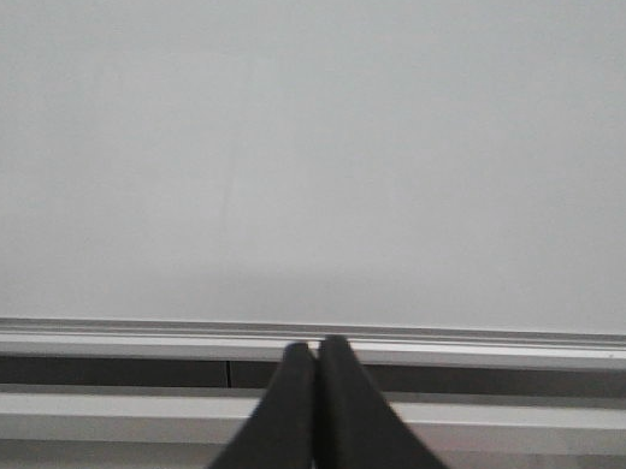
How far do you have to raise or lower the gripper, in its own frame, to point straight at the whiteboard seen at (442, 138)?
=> 2.2 centimetres up.
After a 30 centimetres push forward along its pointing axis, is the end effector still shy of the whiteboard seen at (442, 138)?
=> nope
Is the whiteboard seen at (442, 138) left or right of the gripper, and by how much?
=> 4.8 centimetres right.
